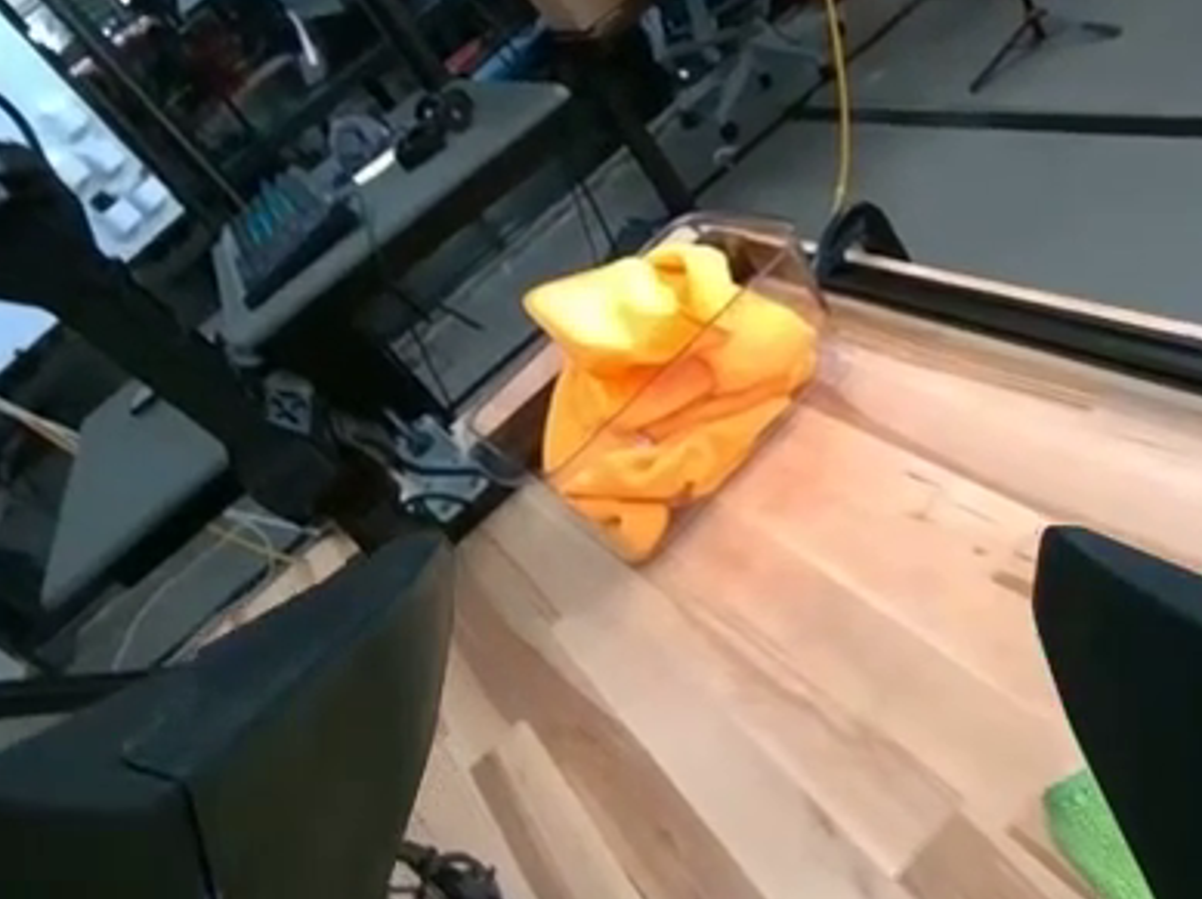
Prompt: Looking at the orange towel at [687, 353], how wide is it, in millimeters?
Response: Around 173 millimeters.

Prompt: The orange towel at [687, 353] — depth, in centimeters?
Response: Around 62.9 centimeters.

